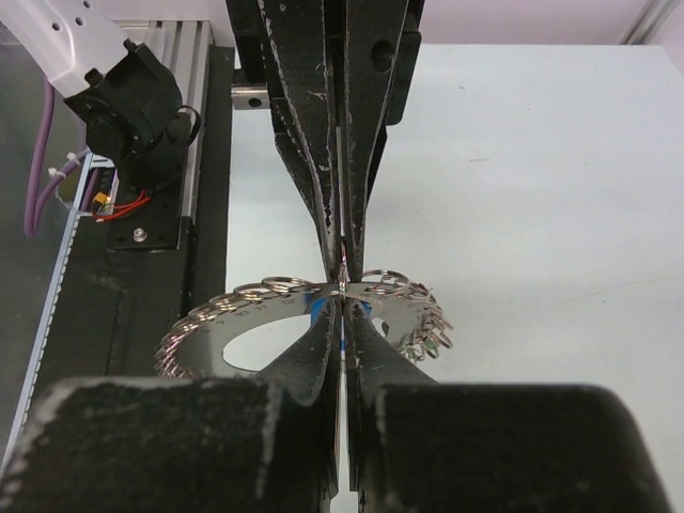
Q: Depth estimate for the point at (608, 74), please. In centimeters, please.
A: 65.7 cm
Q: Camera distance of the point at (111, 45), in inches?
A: 13.9 in
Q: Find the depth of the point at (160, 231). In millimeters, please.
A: 442 mm
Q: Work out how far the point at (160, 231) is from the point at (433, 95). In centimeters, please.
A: 41.4 cm
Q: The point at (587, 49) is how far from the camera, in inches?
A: 27.0 in
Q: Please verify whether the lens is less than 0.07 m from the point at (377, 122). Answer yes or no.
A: no
